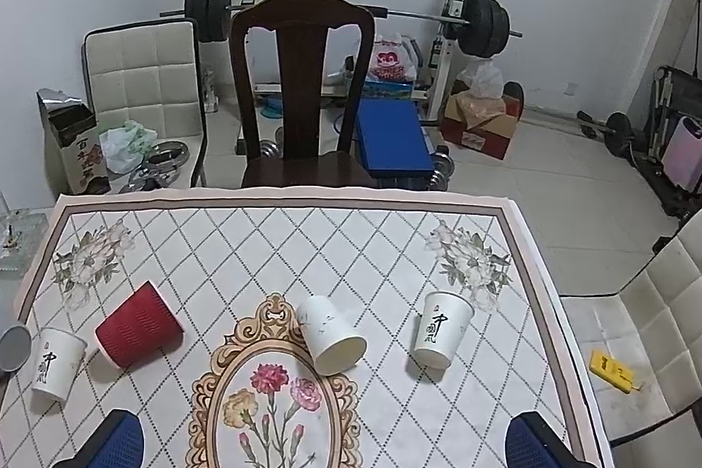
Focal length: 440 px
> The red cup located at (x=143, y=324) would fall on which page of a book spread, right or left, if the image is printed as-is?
Left.
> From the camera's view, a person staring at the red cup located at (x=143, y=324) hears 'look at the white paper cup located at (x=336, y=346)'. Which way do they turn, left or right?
Right.
